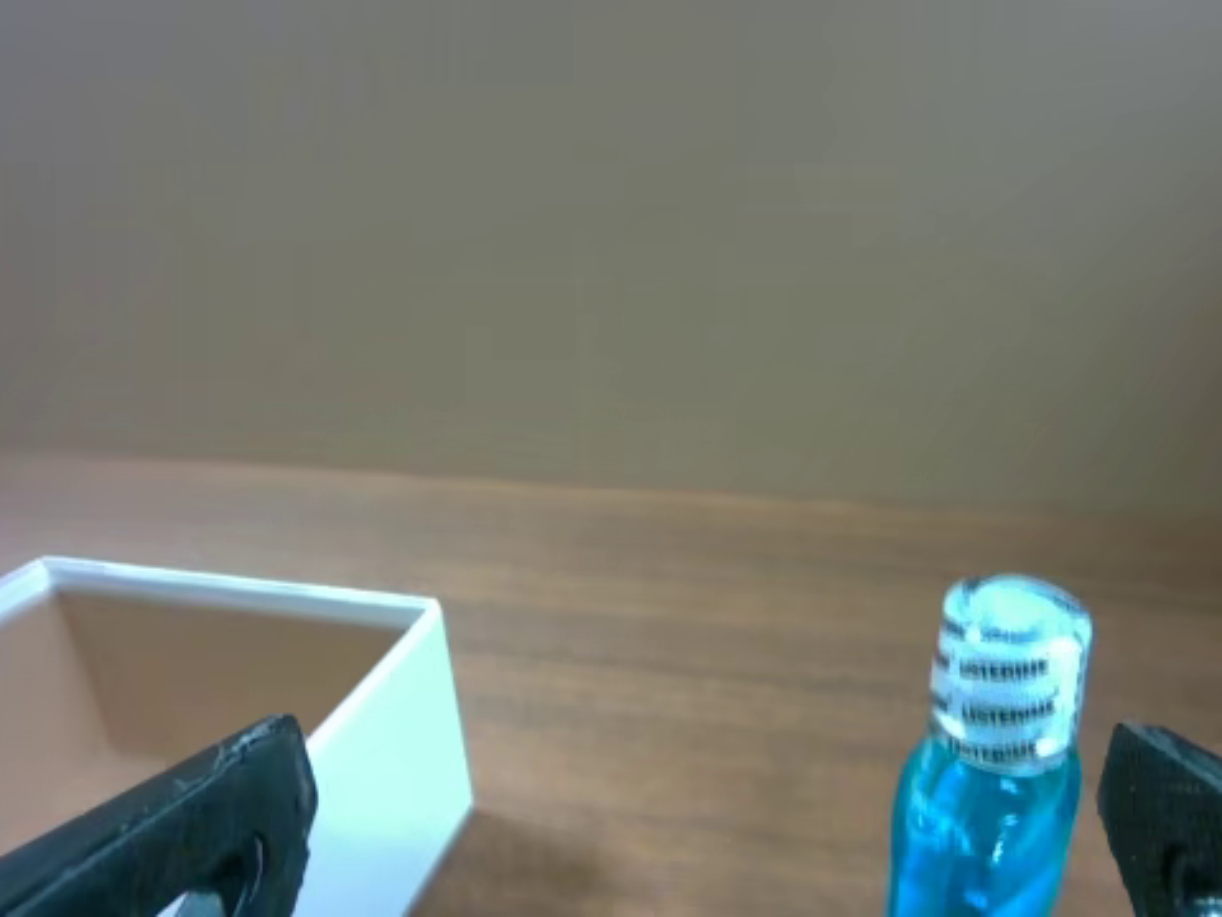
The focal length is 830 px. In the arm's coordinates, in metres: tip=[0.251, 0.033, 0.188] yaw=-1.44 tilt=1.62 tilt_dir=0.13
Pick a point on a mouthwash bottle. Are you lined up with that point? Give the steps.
Mouthwash bottle: pixel (986, 798)
Going straight down, the gripper lands: below the image
Offset right in the image ≈ 0.054 m
Offset up in the image ≈ 0.057 m
Image right, in the arm's axes = (cos(yaw), sin(yaw)) = (cos(-1.44), sin(-1.44)) = (0.130, -0.991)
Image up, in the arm's axes = (-sin(yaw), cos(yaw)) = (0.991, 0.130)
Move = offset right · image right + offset up · image up = 0.054 · (0.130, -0.991) + 0.057 · (0.991, 0.130) = (0.064, -0.046) m
Target = tip + move = (0.251, 0.033) + (0.064, -0.046) = (0.315, -0.013) m
Distance to move = √(0.064² + (-0.046)²) = 0.079 m
Lined up (within 0.02 m)? 0.079 ≥ 0.02, so no
